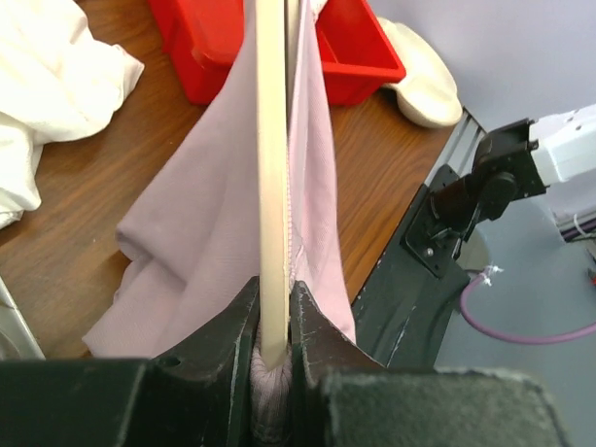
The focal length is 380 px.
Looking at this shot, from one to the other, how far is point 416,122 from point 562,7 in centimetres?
27.1

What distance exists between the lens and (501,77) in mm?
649

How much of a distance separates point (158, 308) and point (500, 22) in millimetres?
669

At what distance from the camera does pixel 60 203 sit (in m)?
0.277

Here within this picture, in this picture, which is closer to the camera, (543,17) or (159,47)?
(159,47)

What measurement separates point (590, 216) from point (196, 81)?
71.0cm

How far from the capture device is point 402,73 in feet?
1.560

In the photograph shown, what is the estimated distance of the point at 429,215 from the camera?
1.623 ft

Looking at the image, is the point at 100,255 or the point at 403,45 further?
the point at 403,45

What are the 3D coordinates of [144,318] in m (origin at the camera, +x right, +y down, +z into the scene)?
(-0.103, 0.063, 0.252)

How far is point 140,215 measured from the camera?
0.854ft

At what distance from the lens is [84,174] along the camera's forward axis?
29.5 centimetres

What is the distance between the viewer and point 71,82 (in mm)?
302

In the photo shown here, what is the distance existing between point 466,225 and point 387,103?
0.227 m

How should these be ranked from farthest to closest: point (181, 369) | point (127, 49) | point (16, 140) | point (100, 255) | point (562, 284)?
point (562, 284), point (127, 49), point (100, 255), point (16, 140), point (181, 369)

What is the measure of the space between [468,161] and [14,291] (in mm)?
633

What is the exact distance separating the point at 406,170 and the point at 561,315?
33.5 cm

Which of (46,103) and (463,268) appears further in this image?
(463,268)

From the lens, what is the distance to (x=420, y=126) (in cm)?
60.1

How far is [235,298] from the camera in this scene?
0.117 m

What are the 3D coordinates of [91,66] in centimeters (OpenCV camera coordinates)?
(-17.5, -13.3, 31.9)

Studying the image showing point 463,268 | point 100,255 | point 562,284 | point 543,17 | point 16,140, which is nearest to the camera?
point 16,140

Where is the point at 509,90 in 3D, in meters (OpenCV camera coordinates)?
(0.370, -0.232, 0.654)
